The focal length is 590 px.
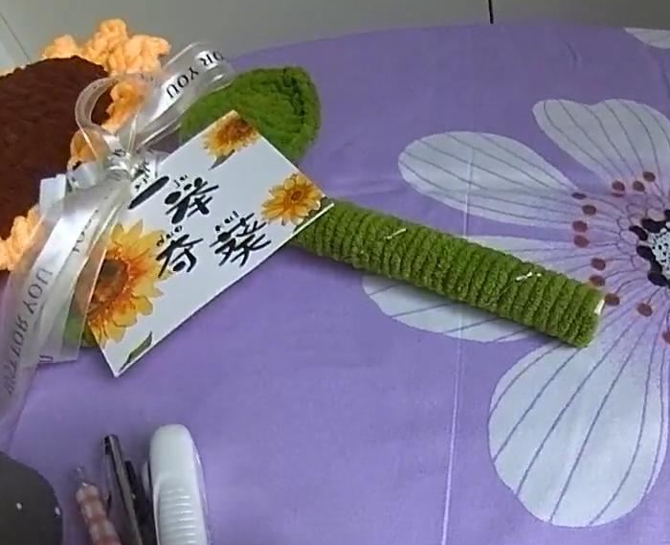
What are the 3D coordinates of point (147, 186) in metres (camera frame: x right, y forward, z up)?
(-0.088, 0.272, 0.044)

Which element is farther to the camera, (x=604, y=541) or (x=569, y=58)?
(x=569, y=58)

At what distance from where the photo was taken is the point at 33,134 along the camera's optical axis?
294 mm

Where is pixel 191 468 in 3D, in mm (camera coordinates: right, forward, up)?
(-48, 183, -63)

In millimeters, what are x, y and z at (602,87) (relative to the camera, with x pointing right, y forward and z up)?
(148, 308, 116)

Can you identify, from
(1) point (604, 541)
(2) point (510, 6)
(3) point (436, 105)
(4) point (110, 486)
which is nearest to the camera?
(1) point (604, 541)

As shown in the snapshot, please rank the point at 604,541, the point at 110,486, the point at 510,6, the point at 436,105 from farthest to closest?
the point at 510,6 > the point at 436,105 > the point at 110,486 > the point at 604,541

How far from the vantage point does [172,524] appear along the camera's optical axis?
16.7 cm

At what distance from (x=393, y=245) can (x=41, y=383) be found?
0.573 feet

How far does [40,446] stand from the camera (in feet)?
0.760

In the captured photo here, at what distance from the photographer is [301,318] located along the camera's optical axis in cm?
24.0

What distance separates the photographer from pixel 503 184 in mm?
266

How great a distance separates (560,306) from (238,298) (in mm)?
134

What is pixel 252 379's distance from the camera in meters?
0.225

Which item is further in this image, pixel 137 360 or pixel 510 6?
pixel 510 6

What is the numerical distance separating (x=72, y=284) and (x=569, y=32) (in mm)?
333

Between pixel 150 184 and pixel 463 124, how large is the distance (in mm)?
159

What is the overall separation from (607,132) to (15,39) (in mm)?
663

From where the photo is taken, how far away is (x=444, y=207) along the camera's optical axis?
26.1cm

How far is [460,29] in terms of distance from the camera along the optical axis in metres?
0.376

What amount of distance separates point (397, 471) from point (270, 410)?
2.17 inches

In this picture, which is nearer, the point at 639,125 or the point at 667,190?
the point at 667,190

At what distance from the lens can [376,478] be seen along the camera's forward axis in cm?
18.7
